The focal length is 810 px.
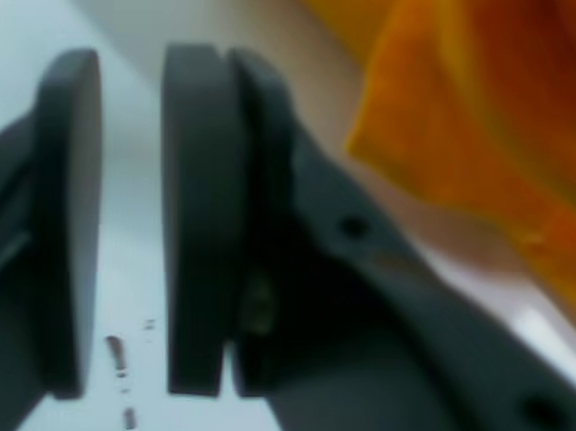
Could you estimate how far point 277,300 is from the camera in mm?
94

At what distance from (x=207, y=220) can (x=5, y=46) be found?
0.463ft

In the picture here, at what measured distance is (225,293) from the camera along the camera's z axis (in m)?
0.093

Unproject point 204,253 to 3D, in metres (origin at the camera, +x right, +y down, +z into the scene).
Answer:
(-0.010, 0.004, 0.091)

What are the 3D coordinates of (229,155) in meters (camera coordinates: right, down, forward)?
(-0.007, -0.007, 0.093)

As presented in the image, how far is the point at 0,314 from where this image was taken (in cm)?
8.4

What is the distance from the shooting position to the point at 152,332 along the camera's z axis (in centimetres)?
20.5

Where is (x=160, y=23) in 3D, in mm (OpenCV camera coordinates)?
(-37, -55, 224)

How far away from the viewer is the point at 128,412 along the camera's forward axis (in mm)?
199

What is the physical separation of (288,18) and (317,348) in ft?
0.550

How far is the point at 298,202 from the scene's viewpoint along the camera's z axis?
90 mm

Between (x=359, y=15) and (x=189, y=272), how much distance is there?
0.466 ft

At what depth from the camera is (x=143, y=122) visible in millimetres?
215

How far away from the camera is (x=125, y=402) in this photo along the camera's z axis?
20.0 centimetres

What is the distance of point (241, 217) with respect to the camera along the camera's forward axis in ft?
0.300
